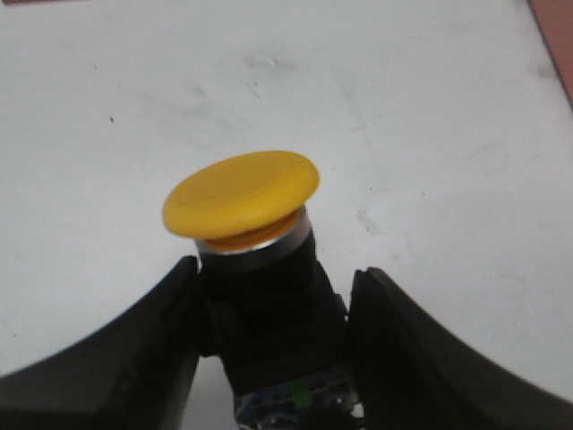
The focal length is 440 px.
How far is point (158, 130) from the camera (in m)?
0.234
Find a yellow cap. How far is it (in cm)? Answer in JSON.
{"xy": [247, 192], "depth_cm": 10.2}
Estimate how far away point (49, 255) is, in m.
0.209
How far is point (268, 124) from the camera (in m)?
0.244
